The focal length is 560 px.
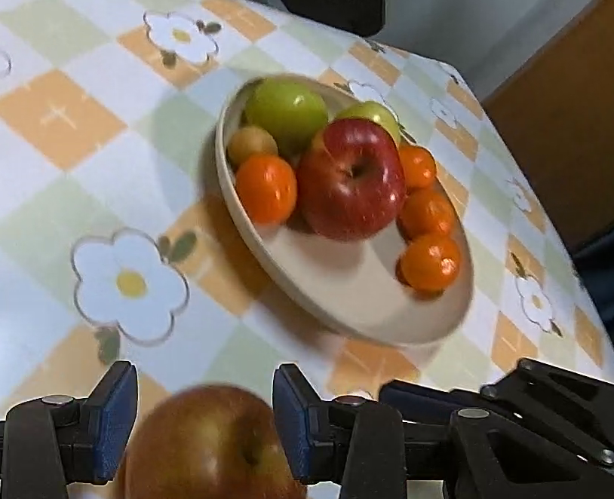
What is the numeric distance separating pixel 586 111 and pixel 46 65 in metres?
0.849

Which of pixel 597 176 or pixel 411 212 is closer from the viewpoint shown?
pixel 411 212

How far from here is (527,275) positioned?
1.595ft

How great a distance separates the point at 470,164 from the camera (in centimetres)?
53.1

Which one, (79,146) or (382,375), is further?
(382,375)

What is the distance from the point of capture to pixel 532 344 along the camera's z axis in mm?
431

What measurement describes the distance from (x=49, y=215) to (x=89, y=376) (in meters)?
0.076

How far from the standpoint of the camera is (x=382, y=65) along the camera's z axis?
54.1cm

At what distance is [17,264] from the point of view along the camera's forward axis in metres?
0.210

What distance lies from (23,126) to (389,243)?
0.766ft

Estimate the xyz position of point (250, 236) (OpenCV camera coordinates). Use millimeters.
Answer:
(-27, -6, 268)

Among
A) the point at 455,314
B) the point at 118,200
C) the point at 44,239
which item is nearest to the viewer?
the point at 44,239

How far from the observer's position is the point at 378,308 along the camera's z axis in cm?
32.9

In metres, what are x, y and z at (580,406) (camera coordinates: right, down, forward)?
(0.124, 0.068, 0.224)

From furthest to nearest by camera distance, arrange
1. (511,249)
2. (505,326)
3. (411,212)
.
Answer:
1. (511,249)
2. (505,326)
3. (411,212)

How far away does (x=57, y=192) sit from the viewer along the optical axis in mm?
240

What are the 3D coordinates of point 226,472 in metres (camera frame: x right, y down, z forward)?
(-0.021, 0.063, 0.150)

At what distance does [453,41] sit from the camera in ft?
4.643

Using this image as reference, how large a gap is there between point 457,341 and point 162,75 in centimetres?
25.7

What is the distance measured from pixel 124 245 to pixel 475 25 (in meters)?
1.372

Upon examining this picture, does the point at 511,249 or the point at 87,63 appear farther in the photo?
the point at 511,249

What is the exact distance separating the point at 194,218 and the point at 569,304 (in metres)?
0.401

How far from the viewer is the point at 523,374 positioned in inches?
9.70
